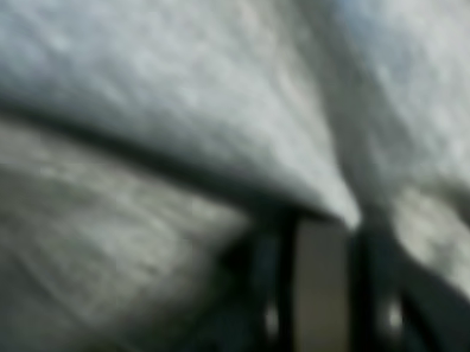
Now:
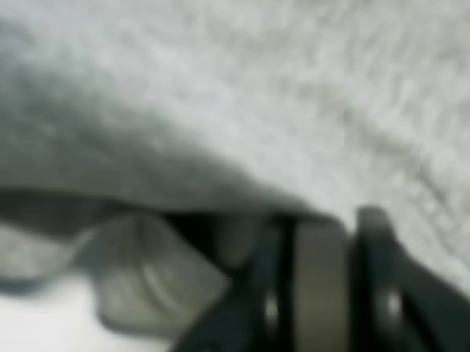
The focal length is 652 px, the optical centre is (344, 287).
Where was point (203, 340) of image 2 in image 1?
on the gripper
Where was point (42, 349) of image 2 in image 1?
out of view
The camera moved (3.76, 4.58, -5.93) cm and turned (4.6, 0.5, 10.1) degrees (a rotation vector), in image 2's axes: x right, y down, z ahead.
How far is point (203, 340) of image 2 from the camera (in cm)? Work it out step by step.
Same point in image 1: it moves with the camera, so can't triangulate
Depth by eye ≈ 8.6 cm
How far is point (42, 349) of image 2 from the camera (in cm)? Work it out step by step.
Same point in image 1: out of view, so can't triangulate
Depth by eye ≈ 19.4 cm
